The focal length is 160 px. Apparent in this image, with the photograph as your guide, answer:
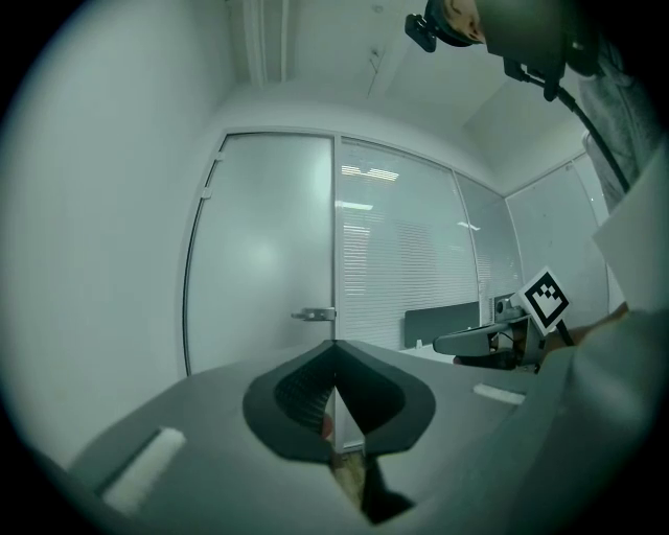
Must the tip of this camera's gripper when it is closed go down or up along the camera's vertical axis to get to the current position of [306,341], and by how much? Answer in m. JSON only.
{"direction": "down", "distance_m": 0.342}

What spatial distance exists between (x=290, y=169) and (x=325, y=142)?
37.6 cm

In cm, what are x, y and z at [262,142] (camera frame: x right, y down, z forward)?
(-50.9, -84.4, 88.4)

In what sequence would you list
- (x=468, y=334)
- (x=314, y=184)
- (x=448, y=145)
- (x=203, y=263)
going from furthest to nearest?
1. (x=448, y=145)
2. (x=314, y=184)
3. (x=203, y=263)
4. (x=468, y=334)

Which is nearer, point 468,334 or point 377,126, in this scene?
point 468,334

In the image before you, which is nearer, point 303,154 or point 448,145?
point 303,154

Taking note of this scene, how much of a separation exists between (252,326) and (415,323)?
0.887 meters

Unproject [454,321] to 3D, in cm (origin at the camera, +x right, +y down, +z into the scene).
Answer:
(80.8, 40.0, 88.9)

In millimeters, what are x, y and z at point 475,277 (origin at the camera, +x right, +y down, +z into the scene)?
(1162, 122, 1057)

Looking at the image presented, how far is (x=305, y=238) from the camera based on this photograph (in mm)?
832

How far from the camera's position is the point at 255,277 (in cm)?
74.1

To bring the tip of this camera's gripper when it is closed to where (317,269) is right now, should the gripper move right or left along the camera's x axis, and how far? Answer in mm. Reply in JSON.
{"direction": "left", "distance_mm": 104}

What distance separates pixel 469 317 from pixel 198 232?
6.131 feet

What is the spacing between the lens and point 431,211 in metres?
1.066

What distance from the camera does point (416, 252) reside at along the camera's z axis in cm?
96.8

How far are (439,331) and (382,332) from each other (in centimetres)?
40.5

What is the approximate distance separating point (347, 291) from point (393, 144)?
124.4 cm

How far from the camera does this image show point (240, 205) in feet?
2.576

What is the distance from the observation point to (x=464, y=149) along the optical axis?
1.430 m

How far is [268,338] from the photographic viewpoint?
2.296ft

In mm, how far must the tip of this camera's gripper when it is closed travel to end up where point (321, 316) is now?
672

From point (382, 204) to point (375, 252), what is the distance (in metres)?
0.338

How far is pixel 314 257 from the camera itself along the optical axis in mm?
825

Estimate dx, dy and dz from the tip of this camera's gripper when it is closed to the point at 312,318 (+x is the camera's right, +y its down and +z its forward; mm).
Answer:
(-123, 217, 629)

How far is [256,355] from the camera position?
26.31 inches

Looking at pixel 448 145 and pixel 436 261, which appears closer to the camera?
pixel 436 261

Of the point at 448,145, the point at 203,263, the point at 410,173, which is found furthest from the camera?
the point at 448,145
